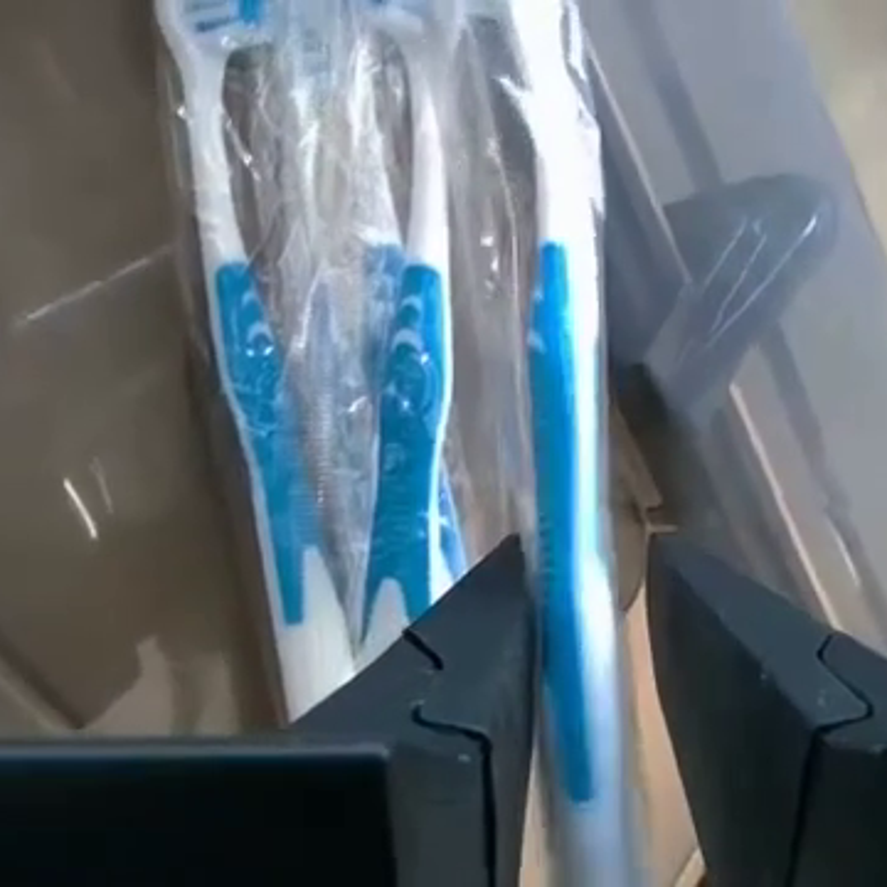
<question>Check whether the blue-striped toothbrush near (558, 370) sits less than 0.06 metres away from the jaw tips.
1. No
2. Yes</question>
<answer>2</answer>
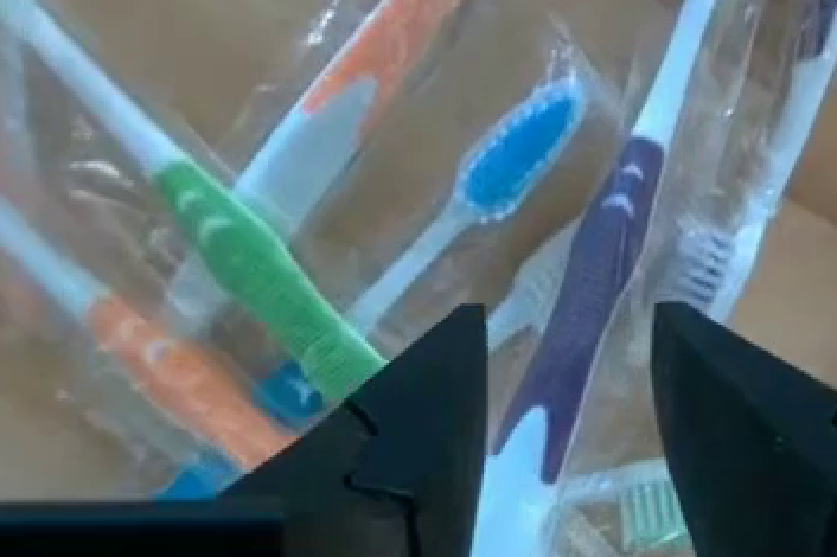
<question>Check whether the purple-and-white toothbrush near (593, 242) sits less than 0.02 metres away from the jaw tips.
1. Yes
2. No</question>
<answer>2</answer>
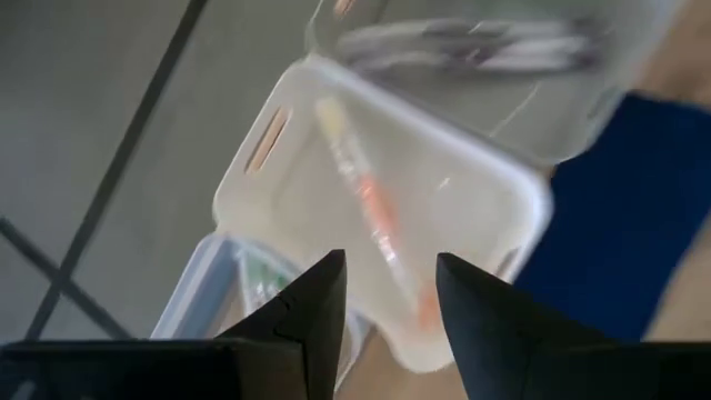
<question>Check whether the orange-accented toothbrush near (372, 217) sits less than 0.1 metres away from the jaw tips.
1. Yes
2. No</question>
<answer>2</answer>
